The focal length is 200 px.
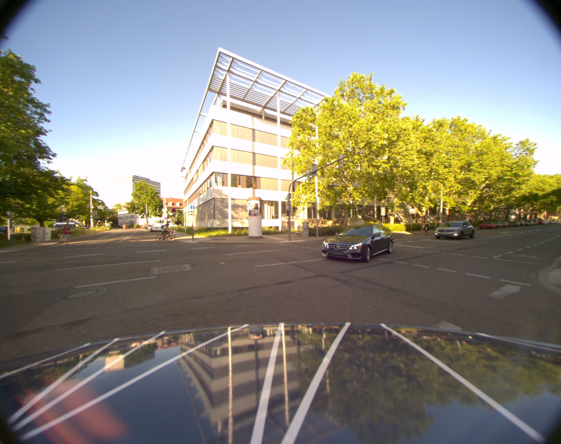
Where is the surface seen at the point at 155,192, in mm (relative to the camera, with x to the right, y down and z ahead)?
(-49627, -12567, 77686)

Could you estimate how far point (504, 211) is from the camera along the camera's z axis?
62.8 m

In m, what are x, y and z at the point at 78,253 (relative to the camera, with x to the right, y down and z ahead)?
(-12.32, 1.77, 11.97)

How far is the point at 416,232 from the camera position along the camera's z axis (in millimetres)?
31117

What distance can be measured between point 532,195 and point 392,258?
6702 centimetres

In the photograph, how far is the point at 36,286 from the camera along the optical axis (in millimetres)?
5558

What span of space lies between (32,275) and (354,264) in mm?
11643

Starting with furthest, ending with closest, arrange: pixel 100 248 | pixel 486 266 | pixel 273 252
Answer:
pixel 100 248 → pixel 273 252 → pixel 486 266

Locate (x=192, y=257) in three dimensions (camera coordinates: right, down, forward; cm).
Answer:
(-447, 169, 993)

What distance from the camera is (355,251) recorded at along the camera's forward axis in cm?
779

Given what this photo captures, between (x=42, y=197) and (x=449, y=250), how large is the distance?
3958 cm

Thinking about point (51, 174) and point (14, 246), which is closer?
point (14, 246)

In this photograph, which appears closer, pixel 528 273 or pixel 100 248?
pixel 528 273

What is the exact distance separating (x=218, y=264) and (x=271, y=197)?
25.4 metres

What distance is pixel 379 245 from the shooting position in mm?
8571

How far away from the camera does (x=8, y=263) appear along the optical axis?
29.8ft

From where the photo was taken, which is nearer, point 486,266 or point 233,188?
point 486,266

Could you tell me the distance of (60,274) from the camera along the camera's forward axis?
6873 millimetres

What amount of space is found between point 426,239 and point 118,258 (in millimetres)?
24414

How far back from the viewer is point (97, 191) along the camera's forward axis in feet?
234

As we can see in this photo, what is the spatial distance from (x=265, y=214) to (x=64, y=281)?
27.8 metres

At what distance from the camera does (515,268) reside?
7335 millimetres

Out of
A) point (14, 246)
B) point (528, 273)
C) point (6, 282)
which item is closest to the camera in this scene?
point (6, 282)
